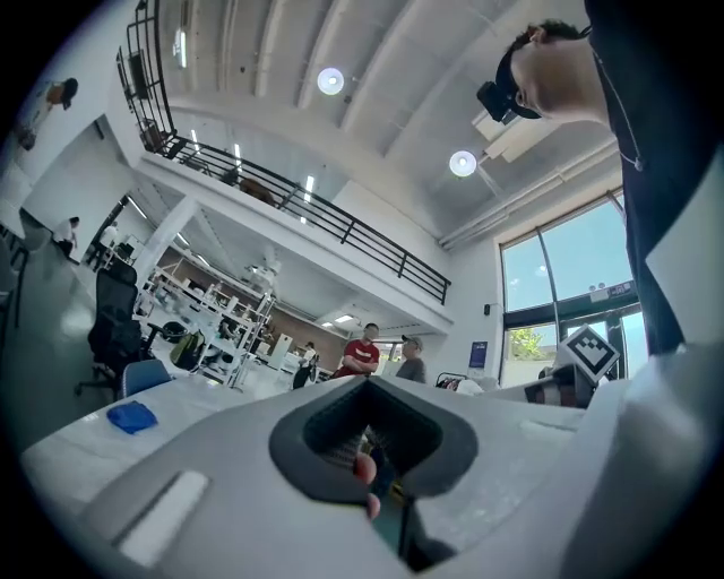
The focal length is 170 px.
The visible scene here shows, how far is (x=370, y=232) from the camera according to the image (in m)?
3.24

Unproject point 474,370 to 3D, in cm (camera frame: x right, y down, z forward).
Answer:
(173.7, 122.4, 230.8)

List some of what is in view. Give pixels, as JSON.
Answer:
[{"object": "small blue cloth", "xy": [134, 416]}]

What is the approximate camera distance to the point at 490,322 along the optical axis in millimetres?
2464

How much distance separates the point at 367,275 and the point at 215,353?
8.088 feet

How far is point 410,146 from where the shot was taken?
3260mm

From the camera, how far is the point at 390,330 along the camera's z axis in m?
4.94

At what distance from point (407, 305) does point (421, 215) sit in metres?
2.46

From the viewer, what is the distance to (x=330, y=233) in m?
2.89

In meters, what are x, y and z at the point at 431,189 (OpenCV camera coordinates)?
(1.768, -2.754, 3.961)

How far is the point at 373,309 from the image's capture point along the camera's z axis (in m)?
4.03

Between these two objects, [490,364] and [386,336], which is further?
[386,336]

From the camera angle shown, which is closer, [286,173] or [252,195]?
[252,195]

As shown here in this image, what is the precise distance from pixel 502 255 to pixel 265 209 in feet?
14.74

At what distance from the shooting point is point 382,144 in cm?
355.8

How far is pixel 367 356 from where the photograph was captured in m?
2.18

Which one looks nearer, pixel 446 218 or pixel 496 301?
pixel 496 301

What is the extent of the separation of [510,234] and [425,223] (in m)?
1.95
